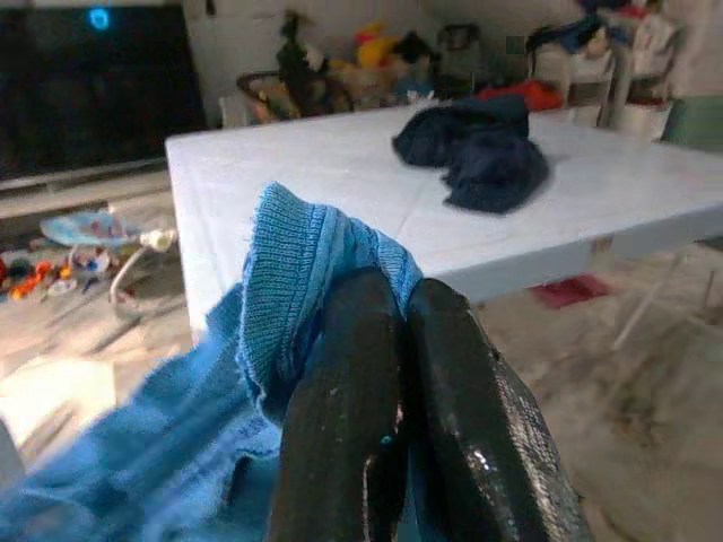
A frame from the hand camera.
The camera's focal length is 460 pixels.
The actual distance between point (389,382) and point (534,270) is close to 405mm.
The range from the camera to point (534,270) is 434mm.
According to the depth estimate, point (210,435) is 108mm from the camera.
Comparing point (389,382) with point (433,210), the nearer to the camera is point (389,382).
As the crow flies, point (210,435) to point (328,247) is 54mm.
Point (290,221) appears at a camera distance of 92mm.
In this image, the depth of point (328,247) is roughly 92mm.
